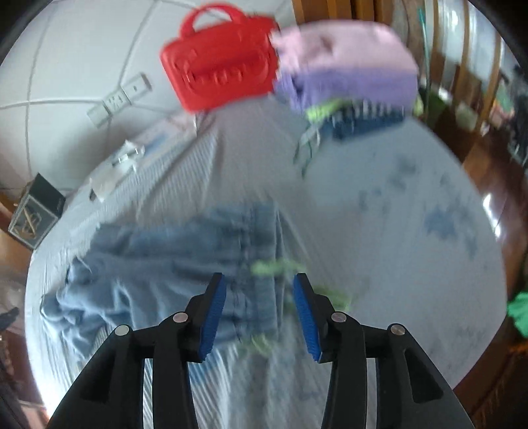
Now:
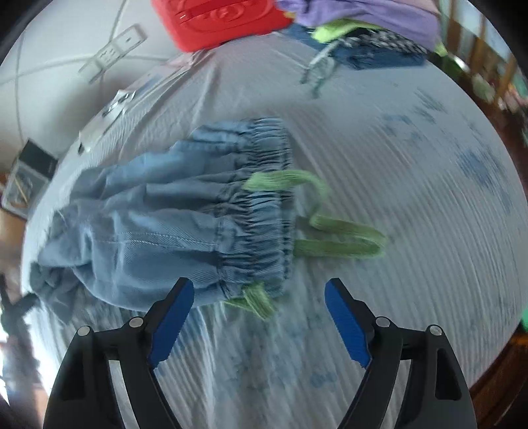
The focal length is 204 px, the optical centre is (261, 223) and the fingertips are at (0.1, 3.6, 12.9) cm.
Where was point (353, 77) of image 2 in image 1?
[336, 152]
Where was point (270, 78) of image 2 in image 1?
[267, 156]
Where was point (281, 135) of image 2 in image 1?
[275, 221]
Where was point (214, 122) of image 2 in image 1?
[222, 203]
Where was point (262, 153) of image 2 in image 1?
[261, 237]
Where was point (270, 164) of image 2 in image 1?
[267, 246]
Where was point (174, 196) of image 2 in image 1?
[199, 272]
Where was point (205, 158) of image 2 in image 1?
[219, 238]
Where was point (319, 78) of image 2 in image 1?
[307, 159]
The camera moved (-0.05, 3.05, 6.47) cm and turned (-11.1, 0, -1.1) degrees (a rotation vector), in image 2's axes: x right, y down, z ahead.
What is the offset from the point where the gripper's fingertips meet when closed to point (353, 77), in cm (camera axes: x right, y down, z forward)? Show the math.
In image 1: (336, 152)
Lens distortion: too large to triangulate
Estimated depth ~ 19.4 cm
Right of the camera ~ 12.0 cm
Down from the camera ~ -19.1 cm
Offset = (right, down, depth) - fingertips = (12.0, -19.1, 19.4) - (0.1, 3.6, 12.9) = (11.9, -22.7, 6.5) cm
Would the fingertips close on that exact spot? no
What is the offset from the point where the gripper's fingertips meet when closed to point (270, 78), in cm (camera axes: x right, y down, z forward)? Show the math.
In image 1: (267, 156)
Lens distortion: too large to triangulate
Estimated depth ~ 22.9 cm
Right of the camera ~ 1.2 cm
Down from the camera ~ -20.1 cm
Offset = (right, down, depth) - fingertips = (1.2, -20.1, 22.9) - (0.1, 3.6, 12.9) = (1.1, -23.7, 10.0) cm
Would the fingertips close on that exact spot? no
